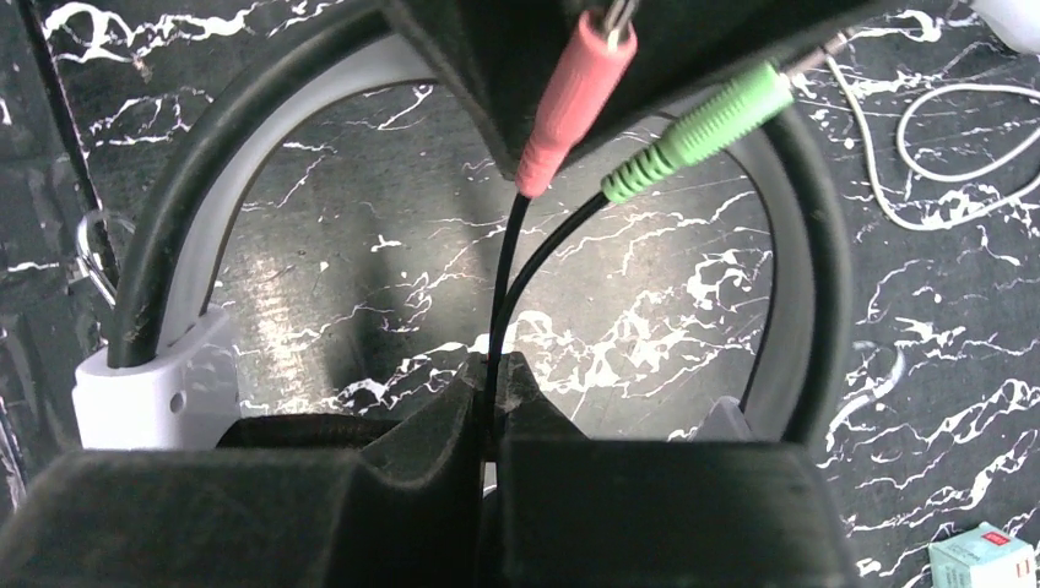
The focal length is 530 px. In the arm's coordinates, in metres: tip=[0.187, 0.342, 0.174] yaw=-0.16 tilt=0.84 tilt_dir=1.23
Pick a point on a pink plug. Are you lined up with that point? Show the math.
Pink plug: at (597, 54)
Where the gripper would land, going straight down: (448, 315)
Error right in the picture: about 0.007 m
Error up in the picture: about 0.060 m
Picture right, in the arm's axes = (cos(yaw), sin(yaw)) = (cos(-0.16), sin(-0.16)) = (0.987, -0.159)
Picture up, in the arm's axes = (-sin(yaw), cos(yaw)) = (0.159, 0.987)
Move = error right * picture right + error up * picture up = 0.007 * (0.987, -0.159) + 0.060 * (0.159, 0.987) = (0.016, 0.058) m
Target = tip + move = (0.187, 0.342) + (0.016, 0.058) = (0.203, 0.400) m
Distance to move = sqrt(0.016^2 + 0.058^2) = 0.060 m
Lined up (within 0.02 m)? 0.060 >= 0.02, so no
